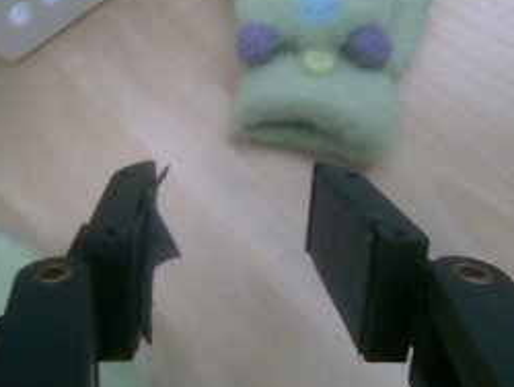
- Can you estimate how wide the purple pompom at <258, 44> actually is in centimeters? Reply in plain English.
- 1.5 centimetres or so.
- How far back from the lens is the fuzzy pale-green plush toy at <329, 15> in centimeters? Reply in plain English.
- Roughly 16.5 centimetres from the viewpoint.
